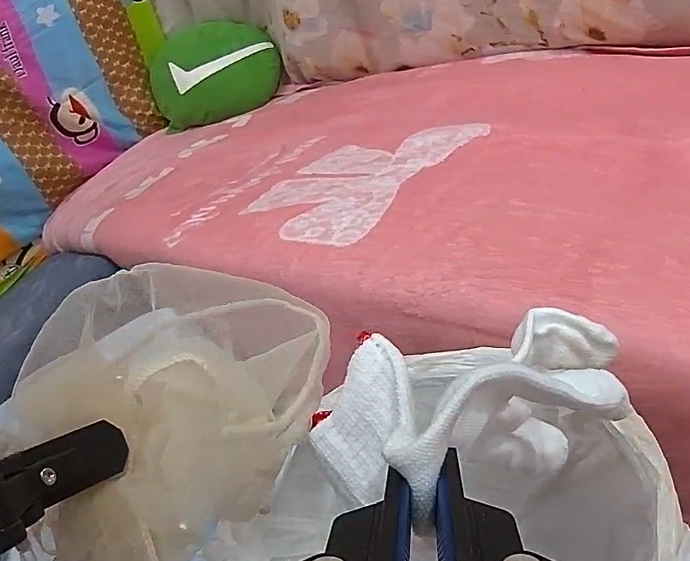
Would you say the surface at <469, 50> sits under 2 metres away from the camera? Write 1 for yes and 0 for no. 1
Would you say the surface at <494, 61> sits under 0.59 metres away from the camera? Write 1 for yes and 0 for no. 0
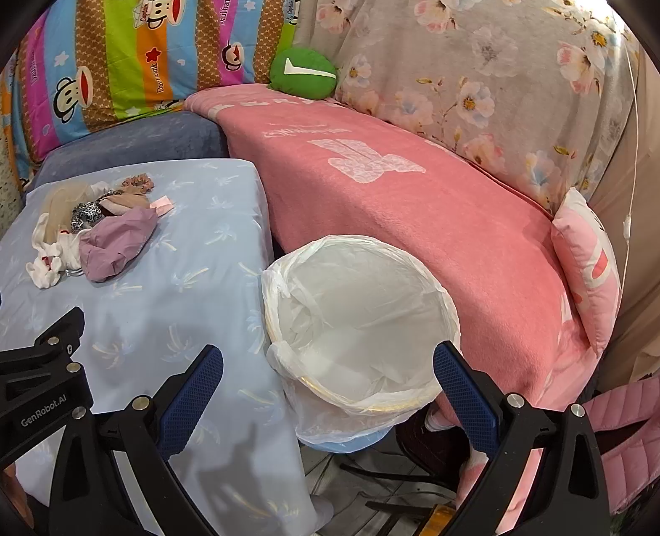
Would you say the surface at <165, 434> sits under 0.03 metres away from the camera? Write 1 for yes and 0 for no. 0
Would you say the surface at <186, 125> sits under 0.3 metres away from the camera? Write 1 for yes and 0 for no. 0
